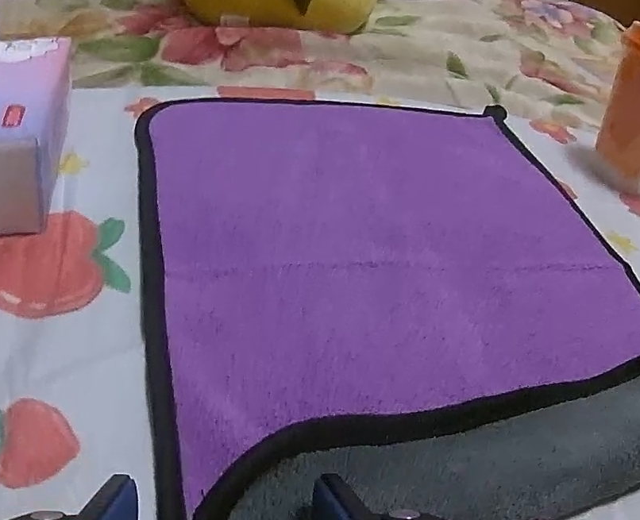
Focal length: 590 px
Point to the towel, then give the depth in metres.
(375, 271), 0.292 m
